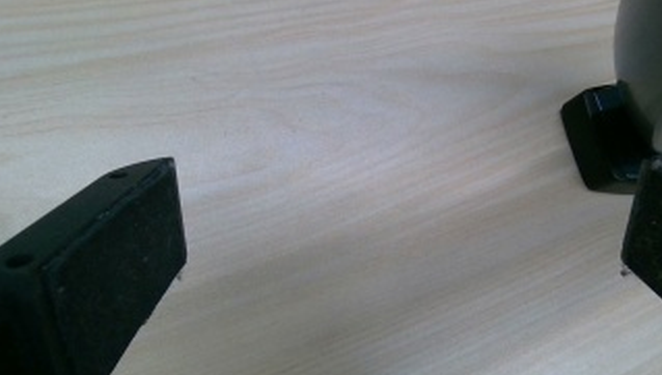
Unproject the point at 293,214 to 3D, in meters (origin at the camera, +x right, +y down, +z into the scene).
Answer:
(-0.013, 0.010, 0.171)

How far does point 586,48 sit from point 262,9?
164mm

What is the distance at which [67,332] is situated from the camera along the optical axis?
6.5 cm

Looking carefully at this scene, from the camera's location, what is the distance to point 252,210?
0.170 metres

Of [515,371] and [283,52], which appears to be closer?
[515,371]

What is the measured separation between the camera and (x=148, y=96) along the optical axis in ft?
0.587

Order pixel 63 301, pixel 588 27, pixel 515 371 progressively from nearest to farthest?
pixel 63 301
pixel 515 371
pixel 588 27

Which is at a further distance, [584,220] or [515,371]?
[584,220]

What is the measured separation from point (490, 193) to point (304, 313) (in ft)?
0.298

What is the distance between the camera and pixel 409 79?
7.79 inches

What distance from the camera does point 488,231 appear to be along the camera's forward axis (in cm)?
18.0

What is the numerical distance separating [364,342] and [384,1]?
0.502 feet

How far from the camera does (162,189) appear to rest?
90 millimetres

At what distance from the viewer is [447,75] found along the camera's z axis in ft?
0.662

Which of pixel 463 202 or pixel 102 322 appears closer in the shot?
pixel 102 322

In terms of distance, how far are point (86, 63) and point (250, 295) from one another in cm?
10.9

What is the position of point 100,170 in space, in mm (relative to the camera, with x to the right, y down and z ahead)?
(-81, -6, 168)

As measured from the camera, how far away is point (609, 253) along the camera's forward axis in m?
0.184

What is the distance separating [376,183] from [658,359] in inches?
5.34

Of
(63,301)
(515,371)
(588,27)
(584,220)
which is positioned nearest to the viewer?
(63,301)

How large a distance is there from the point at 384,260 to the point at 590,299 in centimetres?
8.8

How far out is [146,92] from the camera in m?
0.180

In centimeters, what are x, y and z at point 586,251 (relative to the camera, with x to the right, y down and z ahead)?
(10.9, 2.8, 18.3)
